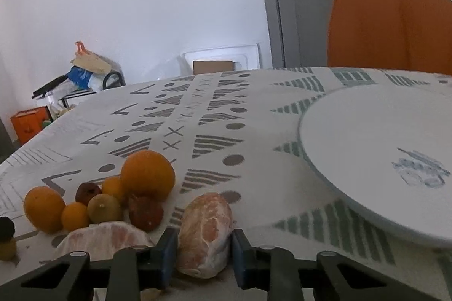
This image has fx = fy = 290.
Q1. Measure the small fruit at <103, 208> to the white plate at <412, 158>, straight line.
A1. Around 25.2 cm.

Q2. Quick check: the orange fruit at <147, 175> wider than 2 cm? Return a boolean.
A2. True

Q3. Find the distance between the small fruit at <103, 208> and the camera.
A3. Around 19.6 cm.

